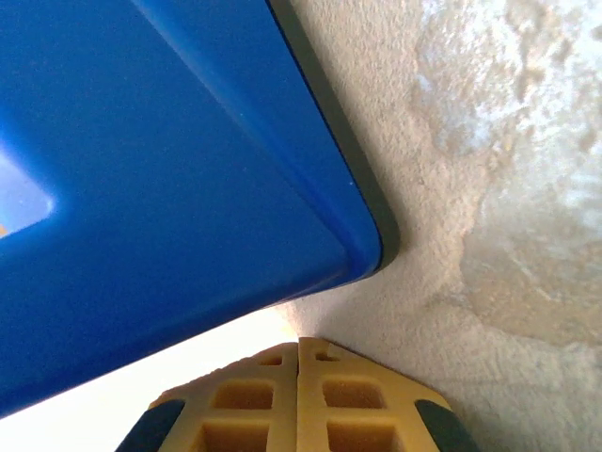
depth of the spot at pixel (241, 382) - 72 millimetres.
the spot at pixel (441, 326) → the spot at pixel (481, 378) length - 10 millimetres.
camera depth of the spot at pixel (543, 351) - 50 millimetres.
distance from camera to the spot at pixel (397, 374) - 73 millimetres.
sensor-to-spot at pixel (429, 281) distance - 60 millimetres.
